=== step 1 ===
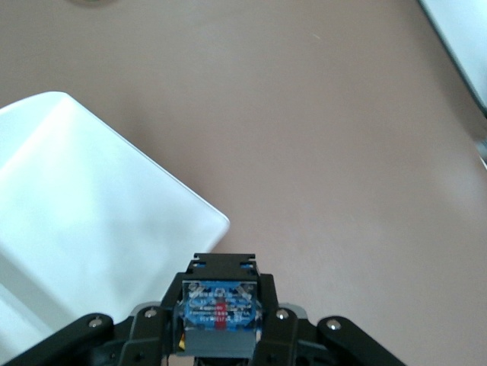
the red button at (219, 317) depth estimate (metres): 0.130
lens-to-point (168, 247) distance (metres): 0.338
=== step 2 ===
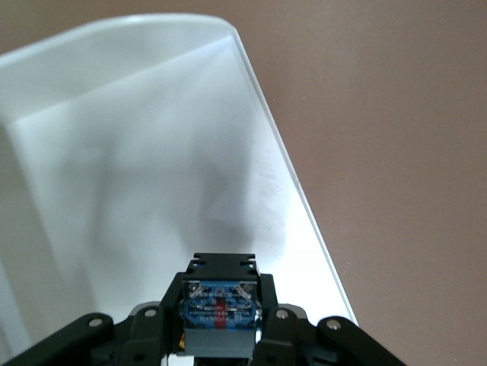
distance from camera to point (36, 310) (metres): 0.222
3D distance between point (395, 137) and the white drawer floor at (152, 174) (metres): 0.227
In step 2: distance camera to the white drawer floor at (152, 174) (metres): 0.228
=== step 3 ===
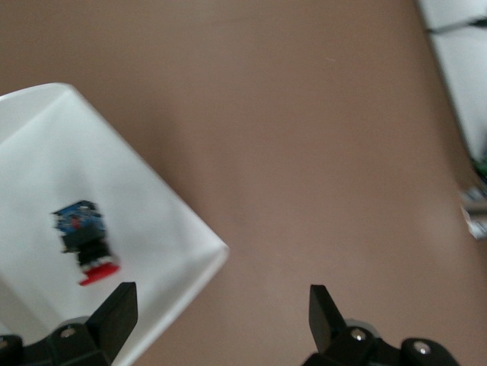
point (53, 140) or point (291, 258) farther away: point (291, 258)
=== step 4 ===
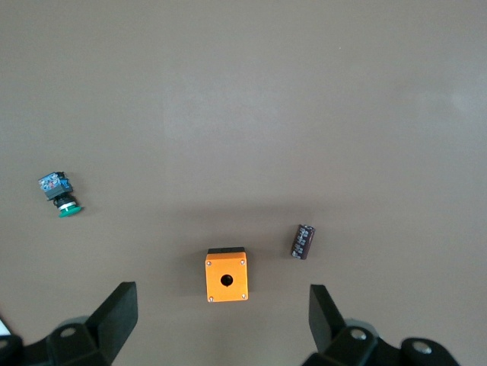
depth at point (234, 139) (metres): 0.550
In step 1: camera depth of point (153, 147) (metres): 0.457
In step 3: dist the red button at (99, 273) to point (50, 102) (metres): 0.194
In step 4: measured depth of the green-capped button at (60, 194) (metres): 0.521
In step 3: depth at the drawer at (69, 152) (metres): 0.324
